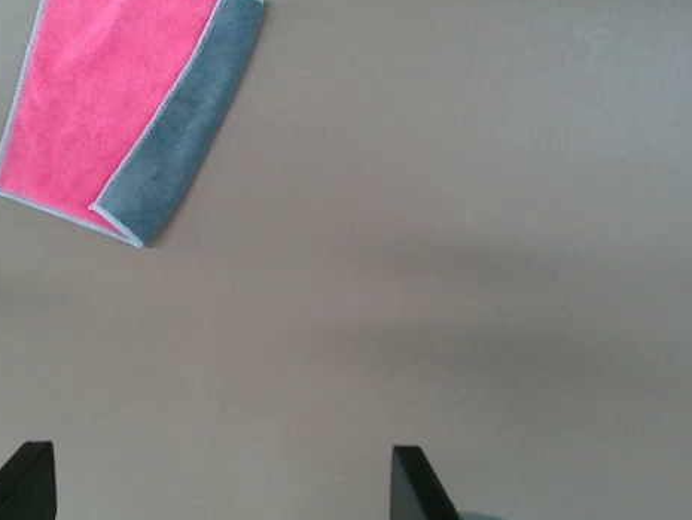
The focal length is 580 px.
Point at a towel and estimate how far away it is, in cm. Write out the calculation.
Pixel: (139, 45)
Endpoints: (24, 66), (219, 122)
Size in the image = √((219 - 24)² + (122 - 66)²) = 203 px
Physical size ≈ 18.2 cm
Depth = focal length × physical size / size in the image = 580 × 18.2 / 203 = 52.0 cm
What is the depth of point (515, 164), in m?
0.53
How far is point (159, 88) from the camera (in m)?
0.52
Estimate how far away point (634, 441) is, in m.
0.59
